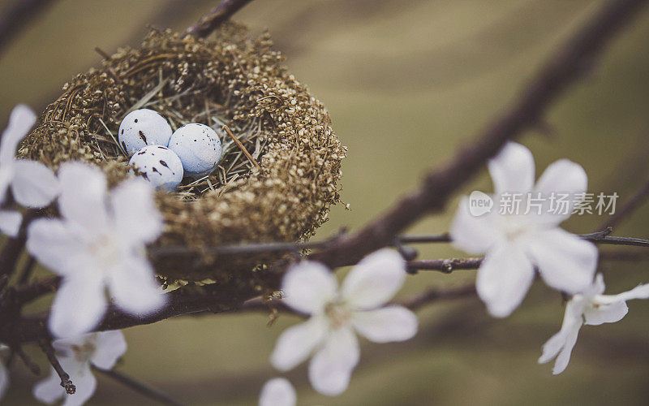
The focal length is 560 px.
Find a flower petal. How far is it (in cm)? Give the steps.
Pixel: (504, 279)
Edge pixels: (495, 316), (513, 245)
Span in the image = sqrt((513 - 495)^2 + (316 - 245)^2) = 73 px
True span: about 2.2 cm
Depth = focal length * true span / span in the image = 560 * 2.2 / 73 = 16.9 cm
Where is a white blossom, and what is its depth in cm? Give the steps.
Pixel: (98, 248)
Edge pixels: (90, 330), (101, 172)
Span in the image = sqrt((101 - 90)^2 + (330 - 172)^2) = 158 px
True span: about 4.7 cm
Depth = focal length * true span / span in the image = 560 * 4.7 / 158 = 16.7 cm
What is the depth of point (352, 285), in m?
0.172
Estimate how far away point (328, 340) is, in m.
0.178
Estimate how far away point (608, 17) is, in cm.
14.2
